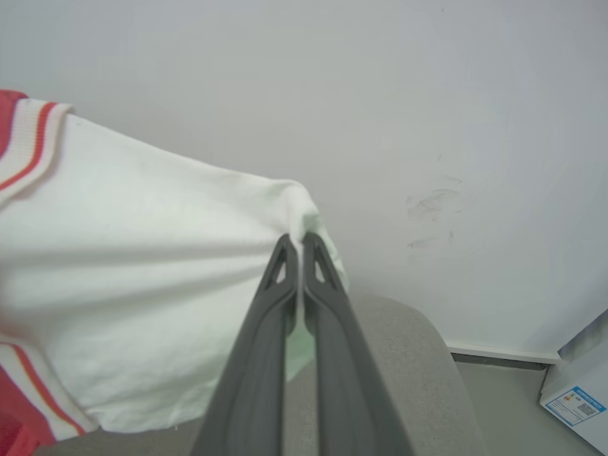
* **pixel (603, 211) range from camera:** 0.55m
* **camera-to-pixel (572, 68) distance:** 0.42m
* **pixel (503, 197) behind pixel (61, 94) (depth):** 0.10m
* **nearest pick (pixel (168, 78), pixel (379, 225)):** Pixel (168, 78)
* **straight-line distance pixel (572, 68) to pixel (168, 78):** 0.57m
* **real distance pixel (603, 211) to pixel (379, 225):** 0.41m
